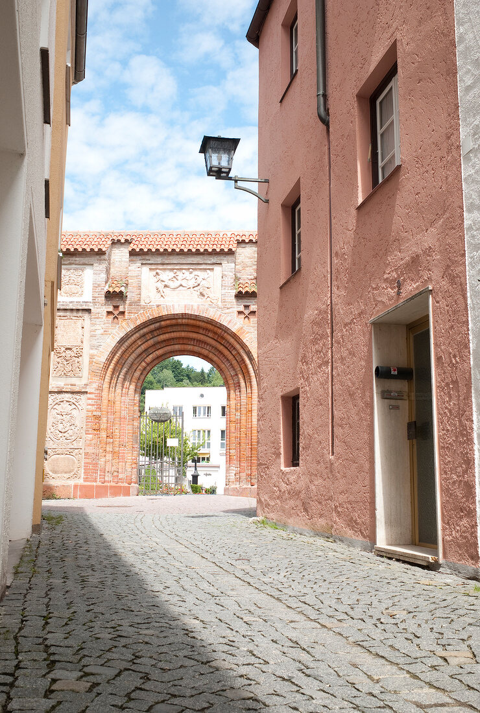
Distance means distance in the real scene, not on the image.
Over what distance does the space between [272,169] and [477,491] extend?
24.4 feet

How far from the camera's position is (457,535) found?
4.79 metres

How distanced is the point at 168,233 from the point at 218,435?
38.1 m

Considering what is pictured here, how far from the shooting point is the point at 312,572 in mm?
5238

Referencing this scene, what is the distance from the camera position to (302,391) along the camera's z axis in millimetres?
8695

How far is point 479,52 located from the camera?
190 inches

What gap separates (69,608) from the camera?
3980 millimetres

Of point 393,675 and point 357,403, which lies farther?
point 357,403

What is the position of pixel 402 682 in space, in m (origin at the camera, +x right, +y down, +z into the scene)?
(0.62, 1.25, 2.71)

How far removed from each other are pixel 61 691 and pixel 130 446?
1855cm

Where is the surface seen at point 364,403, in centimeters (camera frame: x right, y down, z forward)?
(118, 45, 671)

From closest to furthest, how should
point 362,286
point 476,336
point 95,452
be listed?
point 476,336 < point 362,286 < point 95,452

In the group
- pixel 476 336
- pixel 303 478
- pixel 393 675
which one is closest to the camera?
pixel 393 675

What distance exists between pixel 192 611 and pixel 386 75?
5294mm

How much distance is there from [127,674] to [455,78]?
4.48 meters

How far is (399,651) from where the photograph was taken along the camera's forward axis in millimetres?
3100

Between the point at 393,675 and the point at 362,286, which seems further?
the point at 362,286

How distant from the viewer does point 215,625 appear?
11.9 feet

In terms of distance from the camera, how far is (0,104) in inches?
135

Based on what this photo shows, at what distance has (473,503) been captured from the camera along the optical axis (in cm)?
461

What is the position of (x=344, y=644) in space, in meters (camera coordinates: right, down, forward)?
(0.48, 1.33, 3.25)

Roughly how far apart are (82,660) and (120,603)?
1222 mm

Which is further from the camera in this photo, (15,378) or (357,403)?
(357,403)
